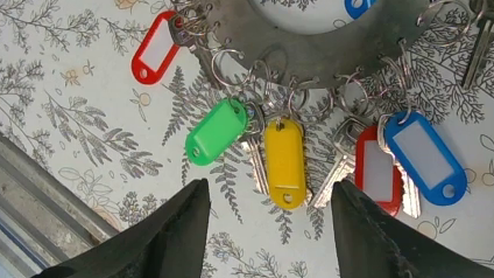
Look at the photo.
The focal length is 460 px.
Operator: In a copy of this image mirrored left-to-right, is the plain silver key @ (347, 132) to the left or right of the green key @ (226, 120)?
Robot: Left.
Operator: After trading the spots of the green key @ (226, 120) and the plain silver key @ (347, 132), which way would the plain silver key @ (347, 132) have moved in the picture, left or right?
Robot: Left.
